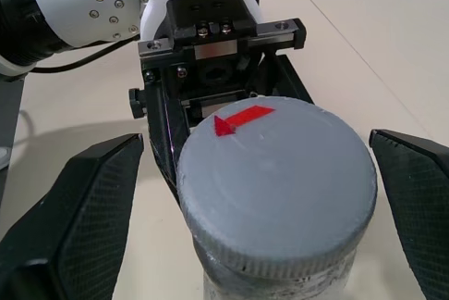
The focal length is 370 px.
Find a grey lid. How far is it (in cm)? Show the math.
Pixel: (277, 194)
Edges: (178, 187), (376, 187)
Size in the image = 376 - 178 = 198 px
True size ≈ 4.7 cm
Depth = focal length * true size / size in the image = 370 * 4.7 / 198 = 8.8 cm
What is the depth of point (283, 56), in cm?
17.5
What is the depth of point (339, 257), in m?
0.08
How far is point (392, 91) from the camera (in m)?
0.44
